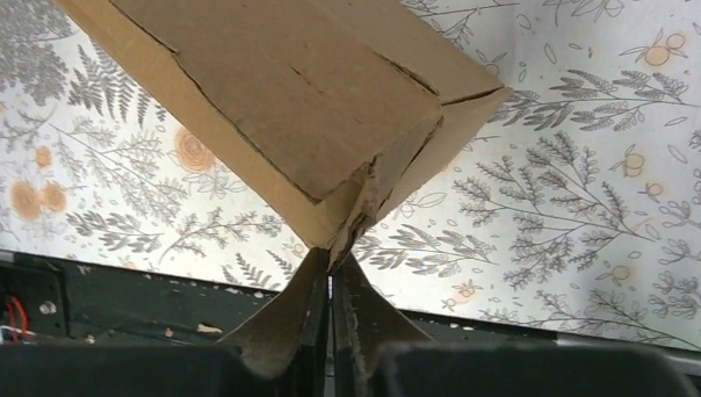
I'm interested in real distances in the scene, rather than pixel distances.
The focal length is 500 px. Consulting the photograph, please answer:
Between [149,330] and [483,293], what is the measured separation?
0.30m

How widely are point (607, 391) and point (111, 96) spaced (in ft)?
1.48

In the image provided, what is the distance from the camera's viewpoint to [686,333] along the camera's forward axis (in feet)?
1.02

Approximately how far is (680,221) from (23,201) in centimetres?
54.6

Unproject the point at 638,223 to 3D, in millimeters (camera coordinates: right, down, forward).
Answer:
(173, 15, 306)

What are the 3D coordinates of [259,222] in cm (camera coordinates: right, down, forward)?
(-7.2, 1.9, 39.3)

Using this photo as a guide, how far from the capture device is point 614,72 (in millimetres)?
292

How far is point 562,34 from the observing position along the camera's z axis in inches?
11.69

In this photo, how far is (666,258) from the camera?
0.30m

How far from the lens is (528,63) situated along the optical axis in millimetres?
306

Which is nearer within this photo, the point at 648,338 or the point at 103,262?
the point at 648,338

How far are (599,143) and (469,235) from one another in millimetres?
97

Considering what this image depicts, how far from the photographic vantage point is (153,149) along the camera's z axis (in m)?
0.41

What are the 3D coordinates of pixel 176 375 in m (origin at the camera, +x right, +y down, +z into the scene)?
(-0.011, 0.011, 0.032)

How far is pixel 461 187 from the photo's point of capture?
0.34m

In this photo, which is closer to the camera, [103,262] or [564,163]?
[564,163]

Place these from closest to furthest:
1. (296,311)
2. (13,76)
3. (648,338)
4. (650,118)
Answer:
(296,311)
(650,118)
(648,338)
(13,76)

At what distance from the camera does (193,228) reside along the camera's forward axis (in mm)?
417

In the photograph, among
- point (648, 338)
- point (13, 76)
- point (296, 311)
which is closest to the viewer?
point (296, 311)

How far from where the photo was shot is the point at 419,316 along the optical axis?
0.37m

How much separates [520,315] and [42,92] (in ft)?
1.45

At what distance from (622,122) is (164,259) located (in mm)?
364

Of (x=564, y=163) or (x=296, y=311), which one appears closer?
(x=296, y=311)
